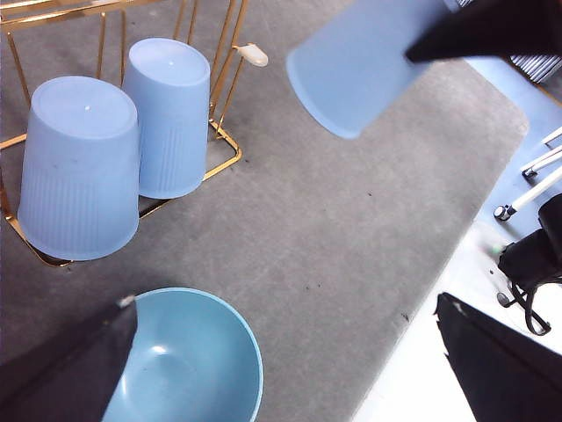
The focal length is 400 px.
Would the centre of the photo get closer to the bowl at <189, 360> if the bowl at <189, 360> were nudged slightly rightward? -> Yes
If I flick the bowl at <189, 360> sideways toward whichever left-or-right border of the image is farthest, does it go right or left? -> Right
